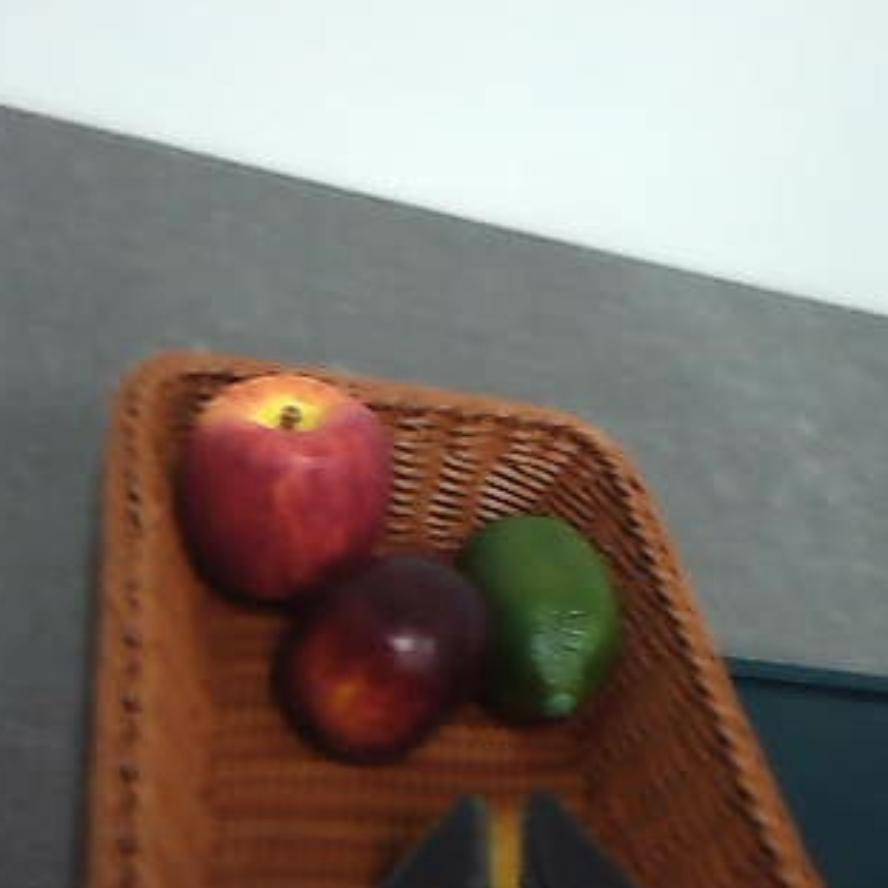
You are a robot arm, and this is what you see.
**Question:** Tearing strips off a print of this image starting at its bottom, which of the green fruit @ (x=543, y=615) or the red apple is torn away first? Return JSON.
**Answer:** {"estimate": "the green fruit"}

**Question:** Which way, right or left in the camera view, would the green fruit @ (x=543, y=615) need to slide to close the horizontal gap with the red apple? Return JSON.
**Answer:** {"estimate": "left"}

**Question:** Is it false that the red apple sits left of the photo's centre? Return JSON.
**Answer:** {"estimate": "no"}

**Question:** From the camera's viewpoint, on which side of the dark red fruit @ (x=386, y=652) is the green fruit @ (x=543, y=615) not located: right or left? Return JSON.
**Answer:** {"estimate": "left"}

